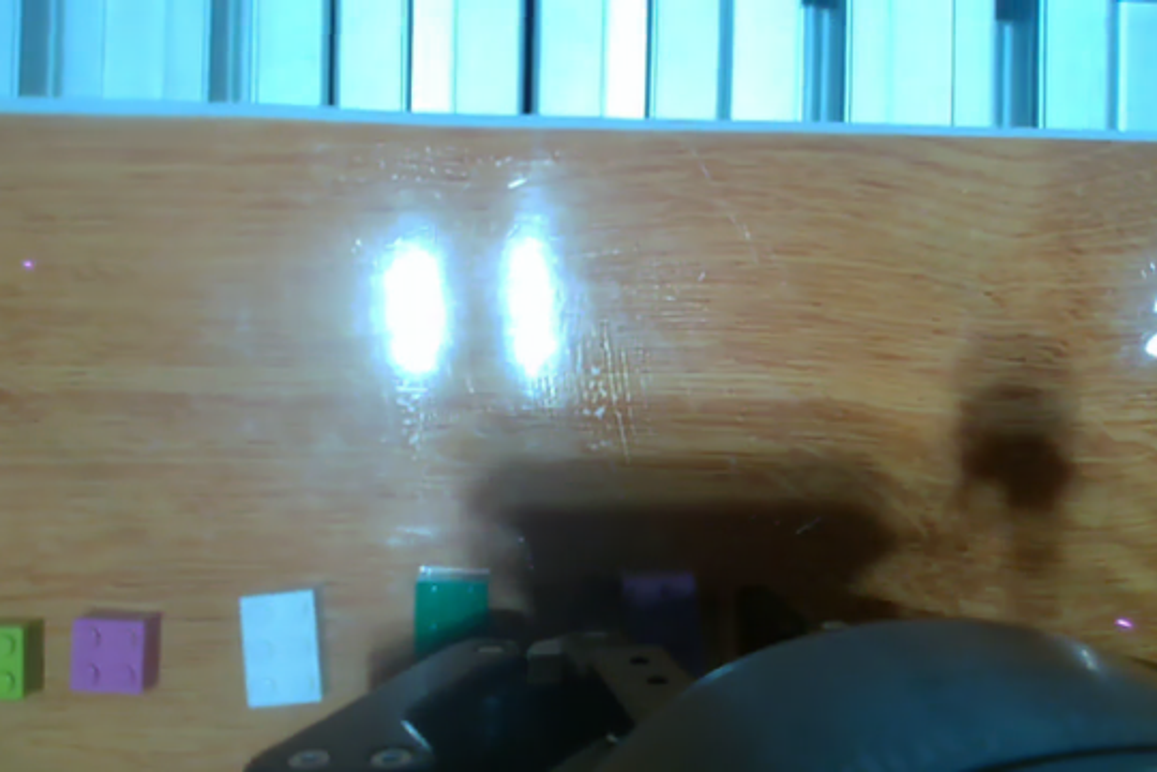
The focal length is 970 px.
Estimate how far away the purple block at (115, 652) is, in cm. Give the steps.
True size ≈ 1.7 cm
Endpoints: (74, 650), (157, 654)
Apparent size = √((157 − 74)² + (654 − 650)²) = 83 px
Depth = focal length × true size / apparent size = 970 × 1.7 / 83 = 19.9 cm
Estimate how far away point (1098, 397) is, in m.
0.222
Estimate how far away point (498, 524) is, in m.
0.222
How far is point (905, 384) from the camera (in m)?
0.222
